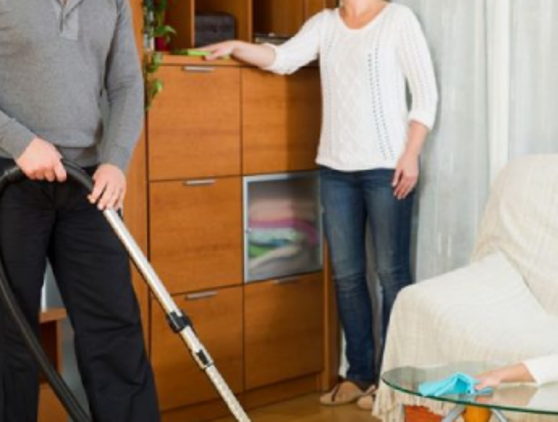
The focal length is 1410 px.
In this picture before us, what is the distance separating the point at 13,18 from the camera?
3430mm

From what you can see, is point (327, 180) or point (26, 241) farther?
point (327, 180)

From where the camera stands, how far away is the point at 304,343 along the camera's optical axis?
16.3ft

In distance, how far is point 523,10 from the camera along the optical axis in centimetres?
460

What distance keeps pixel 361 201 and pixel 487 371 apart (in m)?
1.66

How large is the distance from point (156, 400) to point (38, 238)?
0.54m

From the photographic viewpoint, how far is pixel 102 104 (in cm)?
388

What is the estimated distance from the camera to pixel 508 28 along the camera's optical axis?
15.3ft

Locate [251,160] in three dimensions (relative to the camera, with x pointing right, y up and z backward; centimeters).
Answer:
(-9, 17, -472)

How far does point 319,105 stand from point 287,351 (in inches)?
34.4

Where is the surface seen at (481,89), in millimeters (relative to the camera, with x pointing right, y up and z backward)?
(678, 407, -4700)

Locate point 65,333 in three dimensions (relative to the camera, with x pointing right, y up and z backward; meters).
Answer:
(-0.61, -0.35, -4.08)

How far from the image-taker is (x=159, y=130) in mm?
4377

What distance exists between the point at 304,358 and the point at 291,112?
2.85 ft

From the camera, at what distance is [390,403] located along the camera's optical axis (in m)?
3.97

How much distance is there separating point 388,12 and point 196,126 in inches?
30.5

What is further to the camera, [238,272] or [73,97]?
[238,272]

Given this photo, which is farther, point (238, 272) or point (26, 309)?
point (238, 272)

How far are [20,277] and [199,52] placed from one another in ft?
4.23

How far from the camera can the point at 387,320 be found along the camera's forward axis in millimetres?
4779

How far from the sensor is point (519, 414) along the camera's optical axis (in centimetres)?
366
